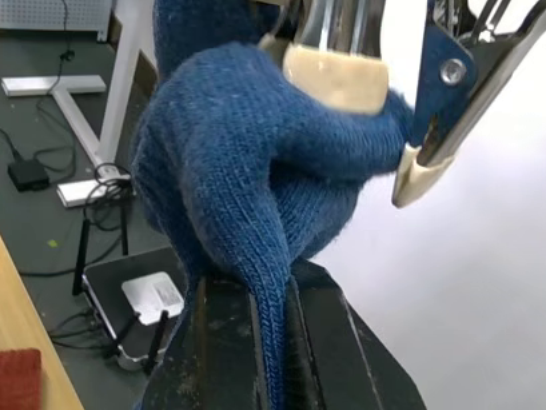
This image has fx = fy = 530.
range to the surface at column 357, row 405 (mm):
63
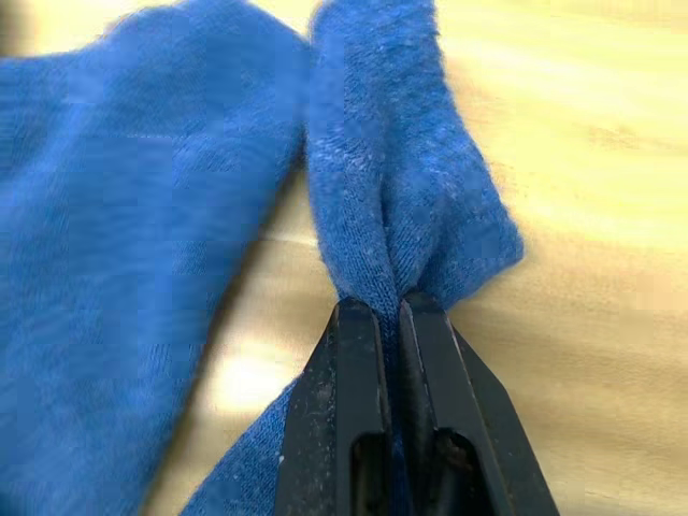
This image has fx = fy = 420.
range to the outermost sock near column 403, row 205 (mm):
95
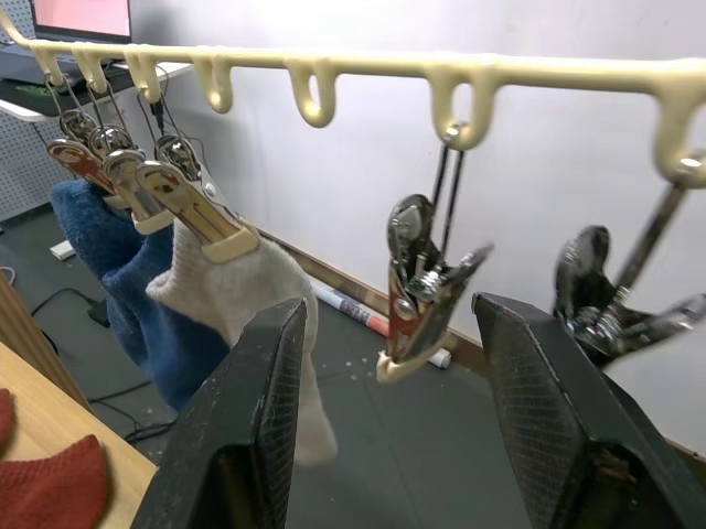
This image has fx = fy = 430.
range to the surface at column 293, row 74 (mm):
101
